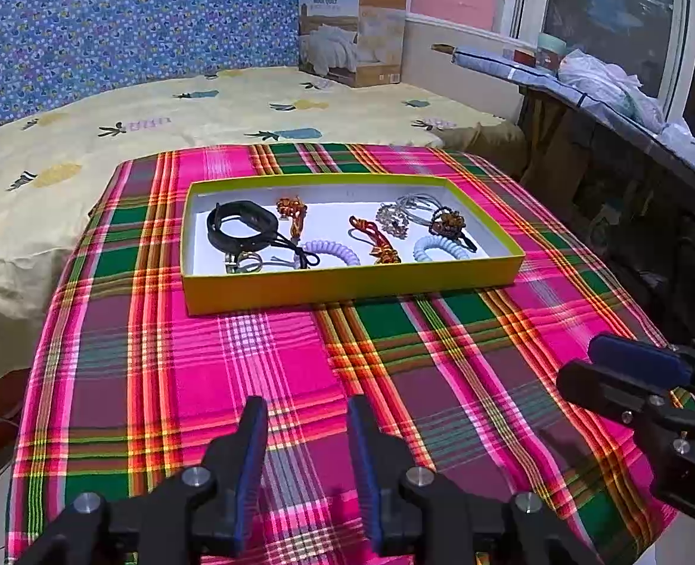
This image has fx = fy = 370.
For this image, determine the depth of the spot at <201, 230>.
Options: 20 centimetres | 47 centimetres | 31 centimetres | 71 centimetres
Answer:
31 centimetres
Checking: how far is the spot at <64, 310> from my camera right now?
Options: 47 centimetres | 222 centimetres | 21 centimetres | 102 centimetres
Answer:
21 centimetres
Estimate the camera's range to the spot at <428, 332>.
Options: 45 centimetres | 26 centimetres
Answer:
26 centimetres
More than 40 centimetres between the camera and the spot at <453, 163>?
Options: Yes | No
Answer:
Yes
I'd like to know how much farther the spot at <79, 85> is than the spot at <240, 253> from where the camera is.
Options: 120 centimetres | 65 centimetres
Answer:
65 centimetres
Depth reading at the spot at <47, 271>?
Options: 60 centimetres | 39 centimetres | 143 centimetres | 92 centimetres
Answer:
39 centimetres
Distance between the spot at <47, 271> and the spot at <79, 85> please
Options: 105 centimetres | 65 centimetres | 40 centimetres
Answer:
105 centimetres
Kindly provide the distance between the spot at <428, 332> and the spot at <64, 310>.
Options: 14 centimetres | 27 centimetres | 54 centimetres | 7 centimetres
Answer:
27 centimetres
